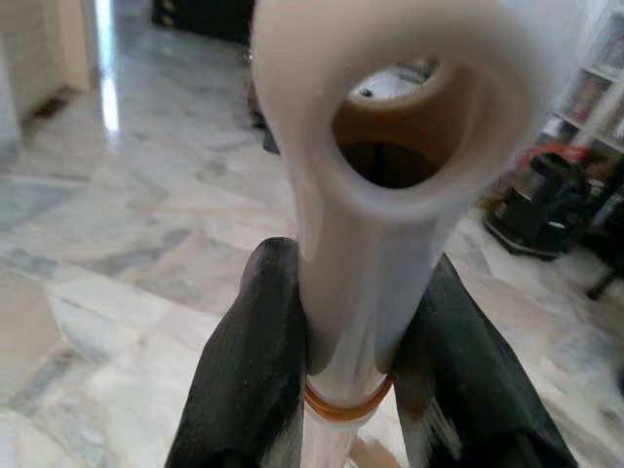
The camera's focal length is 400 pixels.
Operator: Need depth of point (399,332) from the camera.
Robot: About 7.0 cm.
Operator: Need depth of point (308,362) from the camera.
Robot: About 7.7 cm.
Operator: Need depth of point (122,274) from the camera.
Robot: About 109.5 cm.
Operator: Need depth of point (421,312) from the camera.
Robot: About 6.7 cm.
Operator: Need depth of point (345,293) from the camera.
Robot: About 6.1 cm.
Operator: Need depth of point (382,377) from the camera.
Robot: About 8.3 cm.
